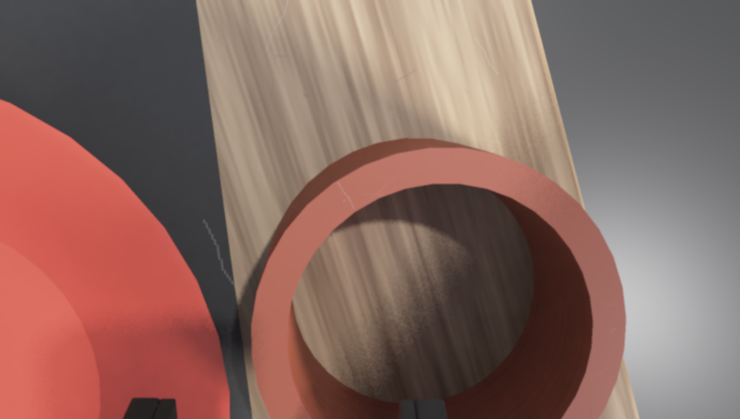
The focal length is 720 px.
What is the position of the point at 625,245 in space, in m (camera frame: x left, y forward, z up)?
(-0.427, 1.201, -0.061)

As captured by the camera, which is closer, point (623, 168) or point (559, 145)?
point (559, 145)

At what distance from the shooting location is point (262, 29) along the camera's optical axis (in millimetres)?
208

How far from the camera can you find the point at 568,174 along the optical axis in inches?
8.75

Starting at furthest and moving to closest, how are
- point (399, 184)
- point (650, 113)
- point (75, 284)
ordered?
point (650, 113), point (75, 284), point (399, 184)

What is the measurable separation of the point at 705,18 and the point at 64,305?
1.185 m

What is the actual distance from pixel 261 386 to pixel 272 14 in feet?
0.345

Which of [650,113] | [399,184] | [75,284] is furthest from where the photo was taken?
[650,113]

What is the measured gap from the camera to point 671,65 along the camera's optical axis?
45.77 inches

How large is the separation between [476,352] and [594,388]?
52 mm

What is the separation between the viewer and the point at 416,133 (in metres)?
0.216

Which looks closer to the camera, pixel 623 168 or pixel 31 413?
pixel 31 413

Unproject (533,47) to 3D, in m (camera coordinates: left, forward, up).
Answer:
(-0.049, 0.216, 0.049)

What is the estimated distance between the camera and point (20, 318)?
210mm

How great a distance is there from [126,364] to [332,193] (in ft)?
0.295

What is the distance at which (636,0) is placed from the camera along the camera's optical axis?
1.143 meters

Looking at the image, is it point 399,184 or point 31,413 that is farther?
point 31,413

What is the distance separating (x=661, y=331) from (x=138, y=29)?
1.198 m

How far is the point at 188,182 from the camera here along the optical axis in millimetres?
212

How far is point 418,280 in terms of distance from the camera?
223mm

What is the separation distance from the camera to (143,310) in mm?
202

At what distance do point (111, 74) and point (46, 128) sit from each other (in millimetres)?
30

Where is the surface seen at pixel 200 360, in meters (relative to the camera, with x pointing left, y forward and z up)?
(0.047, 0.197, -0.041)
